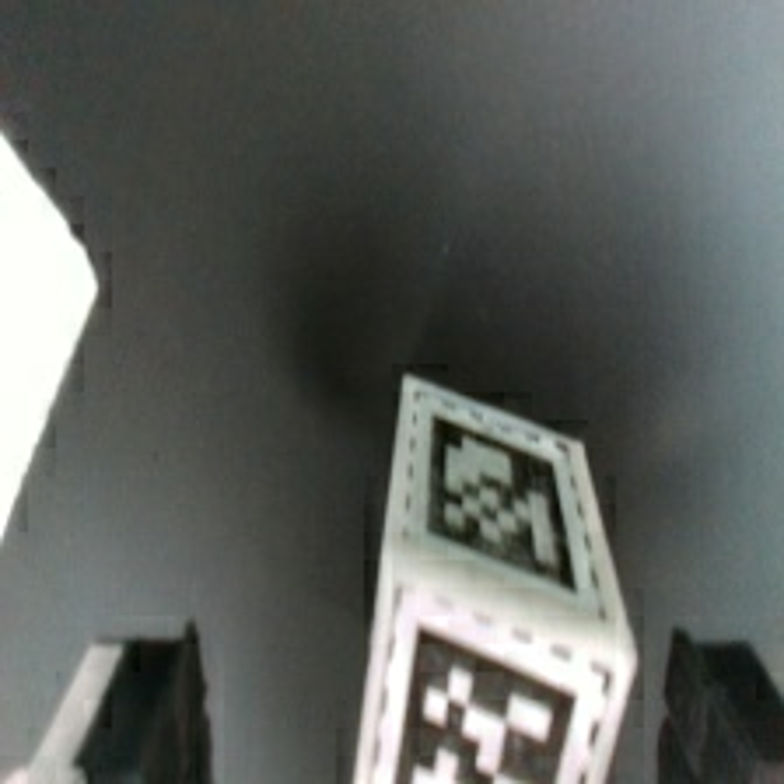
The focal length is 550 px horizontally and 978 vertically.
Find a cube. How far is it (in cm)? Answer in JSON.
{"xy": [502, 652], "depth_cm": 6.7}
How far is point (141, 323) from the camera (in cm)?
9.6
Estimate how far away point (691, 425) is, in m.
0.090
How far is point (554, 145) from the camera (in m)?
0.083
